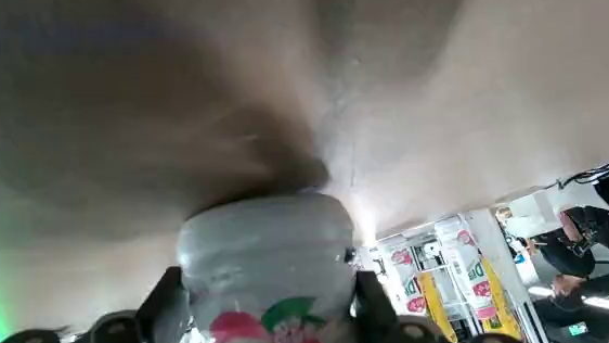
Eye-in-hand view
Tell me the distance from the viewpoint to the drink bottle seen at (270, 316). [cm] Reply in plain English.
The depth of the drink bottle seen at (270, 316) is 10.9 cm.

